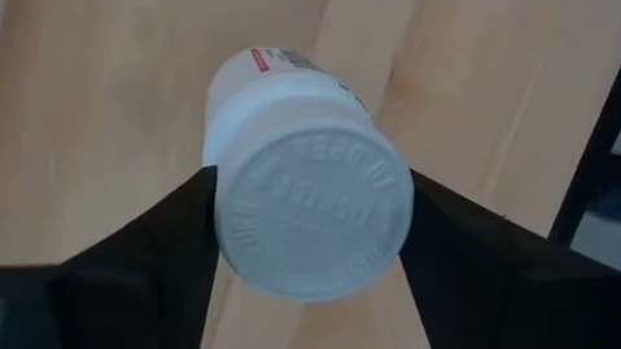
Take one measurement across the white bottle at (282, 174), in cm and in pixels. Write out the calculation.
Real size ≈ 3.8 cm
Edges: (216, 188), (399, 152)
Size in the image = sqrt((399 - 216)^2 + (188 - 152)^2) = 187 px
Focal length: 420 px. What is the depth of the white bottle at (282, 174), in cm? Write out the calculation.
Distance = focal length * real size / size in the image = 420 * 3.8 / 187 = 8.5 cm
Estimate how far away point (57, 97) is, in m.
0.191
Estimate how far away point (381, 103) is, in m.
0.229
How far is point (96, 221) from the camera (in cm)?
20.6
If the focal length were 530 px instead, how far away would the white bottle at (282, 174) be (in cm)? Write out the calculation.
Distance = focal length * real size / size in the image = 530 * 3.8 / 187 = 10.8 cm
